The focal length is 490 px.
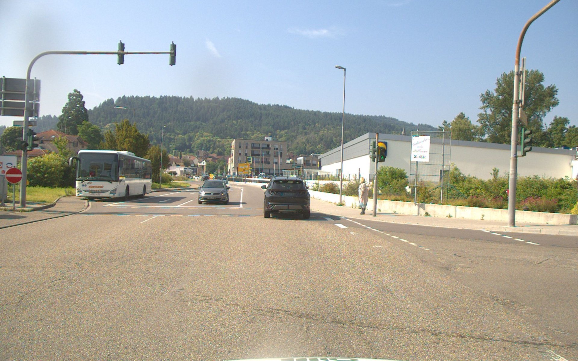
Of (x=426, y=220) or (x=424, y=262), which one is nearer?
(x=424, y=262)

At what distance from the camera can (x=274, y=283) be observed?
288 inches

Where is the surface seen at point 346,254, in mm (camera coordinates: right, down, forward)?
(1130, 1576, 10478)

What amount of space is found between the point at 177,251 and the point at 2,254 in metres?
3.35

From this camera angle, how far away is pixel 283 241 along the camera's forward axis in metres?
12.4

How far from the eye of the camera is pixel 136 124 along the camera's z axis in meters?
59.7

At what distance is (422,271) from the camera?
28.3ft

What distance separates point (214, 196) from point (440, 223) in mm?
15424

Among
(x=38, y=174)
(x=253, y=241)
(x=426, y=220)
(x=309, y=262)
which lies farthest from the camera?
(x=38, y=174)

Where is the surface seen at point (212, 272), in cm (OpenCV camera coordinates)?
(-135, 150, 802)

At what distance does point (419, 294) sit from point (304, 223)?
10.8 m

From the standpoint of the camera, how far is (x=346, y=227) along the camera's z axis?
54.0 feet

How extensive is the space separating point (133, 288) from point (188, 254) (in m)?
3.12

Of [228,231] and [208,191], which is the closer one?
[228,231]

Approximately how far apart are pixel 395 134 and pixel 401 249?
61422 mm

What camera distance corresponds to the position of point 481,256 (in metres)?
10.4

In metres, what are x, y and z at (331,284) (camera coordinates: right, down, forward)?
(0.57, 1.54, 7.31)

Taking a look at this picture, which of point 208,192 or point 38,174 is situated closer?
point 208,192

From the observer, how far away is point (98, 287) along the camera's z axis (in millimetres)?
6764

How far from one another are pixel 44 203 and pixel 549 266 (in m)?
21.7

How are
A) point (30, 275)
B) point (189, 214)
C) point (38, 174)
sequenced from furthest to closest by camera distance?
point (38, 174)
point (189, 214)
point (30, 275)

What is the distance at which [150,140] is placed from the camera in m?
59.9

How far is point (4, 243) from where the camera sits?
1114cm
